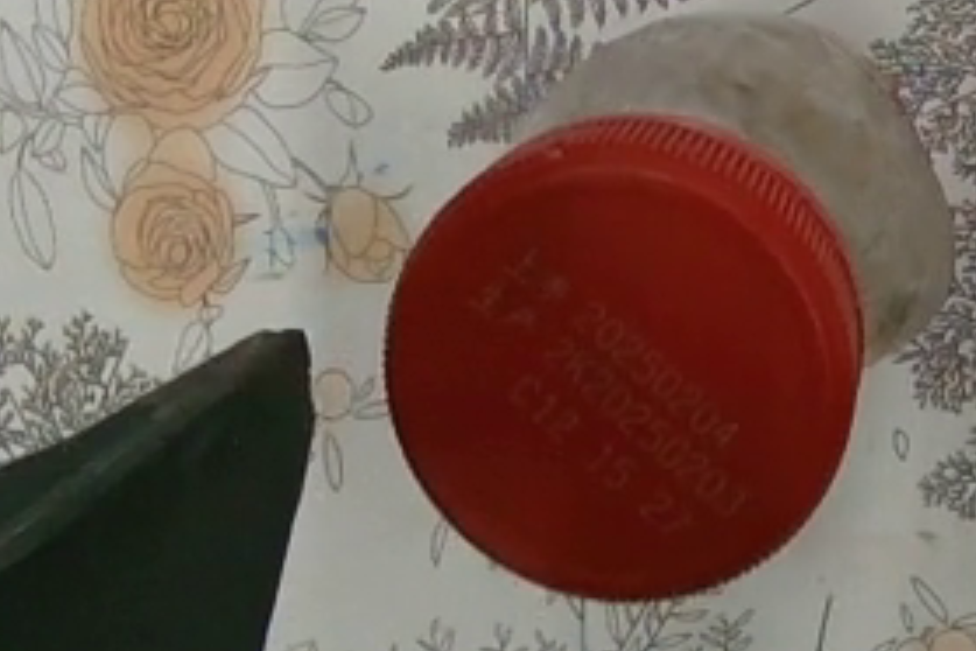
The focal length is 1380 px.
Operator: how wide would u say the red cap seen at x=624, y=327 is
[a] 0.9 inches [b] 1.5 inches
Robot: b
